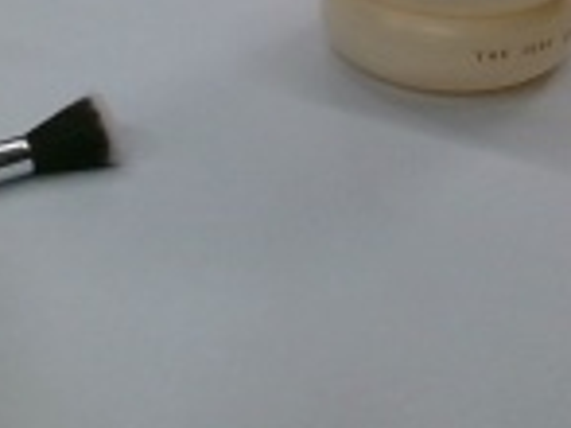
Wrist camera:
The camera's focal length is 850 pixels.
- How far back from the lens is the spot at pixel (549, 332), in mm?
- About 232 mm
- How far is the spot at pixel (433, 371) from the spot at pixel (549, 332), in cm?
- About 3.5 cm
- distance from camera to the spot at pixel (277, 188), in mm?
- About 280 mm
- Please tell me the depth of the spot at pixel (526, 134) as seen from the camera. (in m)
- About 0.303 m
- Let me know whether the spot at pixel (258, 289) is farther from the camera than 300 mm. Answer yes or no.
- No
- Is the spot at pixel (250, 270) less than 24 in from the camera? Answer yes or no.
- Yes
